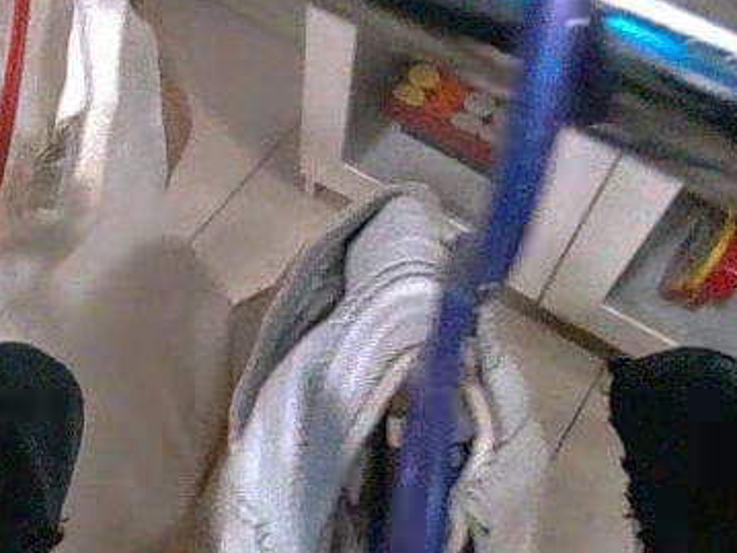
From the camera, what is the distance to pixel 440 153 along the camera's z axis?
1.073m

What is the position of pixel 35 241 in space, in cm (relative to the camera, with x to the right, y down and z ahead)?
(-9.3, -1.0, 22.5)

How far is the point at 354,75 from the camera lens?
0.911 metres

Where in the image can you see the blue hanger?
(452, 360)

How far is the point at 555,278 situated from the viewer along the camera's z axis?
982mm

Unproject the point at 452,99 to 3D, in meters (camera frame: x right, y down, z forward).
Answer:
(0.102, -0.219, 1.051)

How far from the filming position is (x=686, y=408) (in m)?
0.093

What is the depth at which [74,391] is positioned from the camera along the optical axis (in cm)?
10.0

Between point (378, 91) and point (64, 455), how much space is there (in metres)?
0.965

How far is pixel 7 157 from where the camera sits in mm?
220

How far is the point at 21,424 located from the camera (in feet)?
0.270

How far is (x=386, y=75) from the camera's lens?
1028 mm
